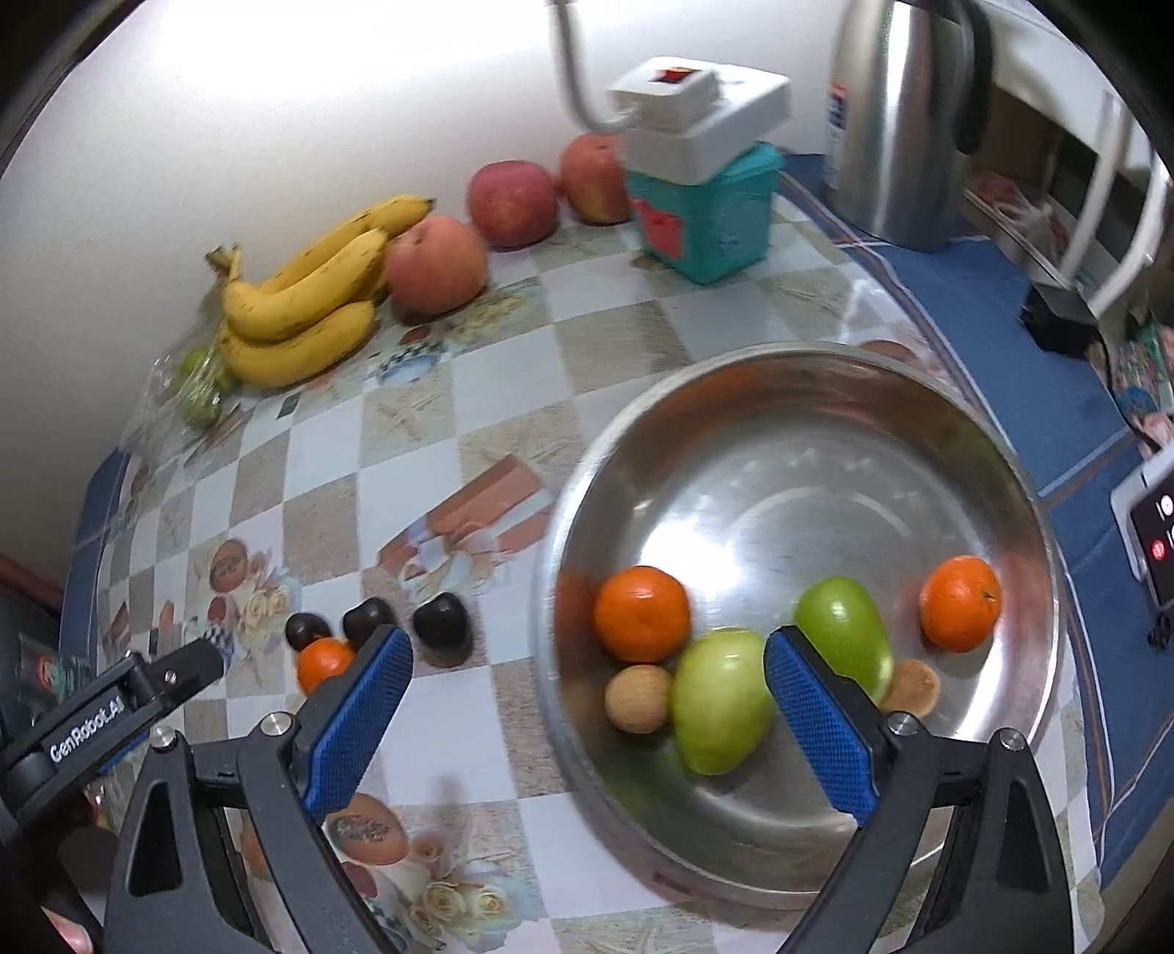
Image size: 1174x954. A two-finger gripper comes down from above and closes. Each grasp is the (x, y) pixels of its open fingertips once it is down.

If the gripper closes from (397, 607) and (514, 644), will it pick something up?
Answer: Yes

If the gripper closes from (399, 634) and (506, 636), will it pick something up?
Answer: Yes

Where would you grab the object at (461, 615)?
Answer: [[434, 674], [466, 575]]

